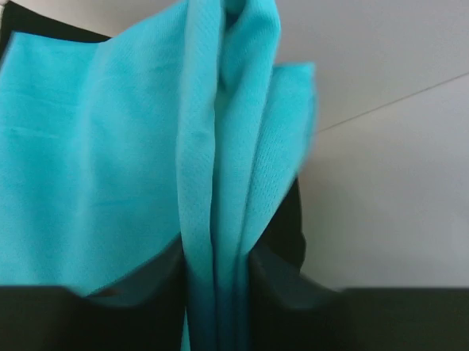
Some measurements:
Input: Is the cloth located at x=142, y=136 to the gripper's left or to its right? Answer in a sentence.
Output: For alignment with the cloth located at x=142, y=136, the direction of travel is left.
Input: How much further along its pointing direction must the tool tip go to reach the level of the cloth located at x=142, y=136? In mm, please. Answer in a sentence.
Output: The forward offset of the cloth located at x=142, y=136 from the gripper's fingertips along the gripper's axis is 53 millimeters.
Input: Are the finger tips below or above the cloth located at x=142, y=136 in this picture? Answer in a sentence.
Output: In the picture, the finger tips are below the cloth located at x=142, y=136.
